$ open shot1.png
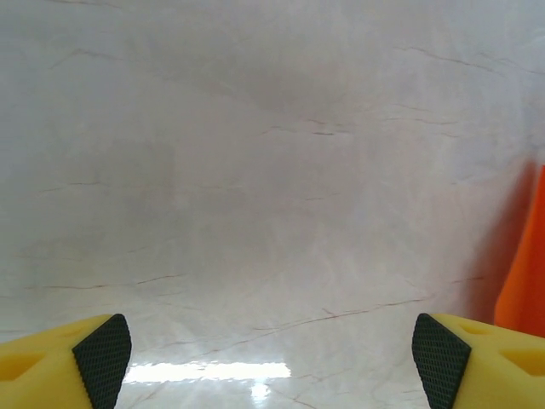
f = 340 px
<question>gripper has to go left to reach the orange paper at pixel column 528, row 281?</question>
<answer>No</answer>
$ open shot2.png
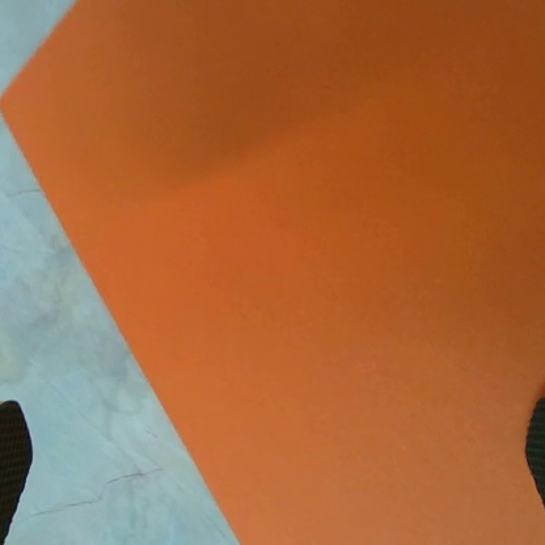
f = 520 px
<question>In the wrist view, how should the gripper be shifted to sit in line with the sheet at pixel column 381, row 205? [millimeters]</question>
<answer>Right by 19 mm / up by 35 mm</answer>
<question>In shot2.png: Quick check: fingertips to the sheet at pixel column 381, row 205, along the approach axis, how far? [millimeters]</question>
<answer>20 mm</answer>
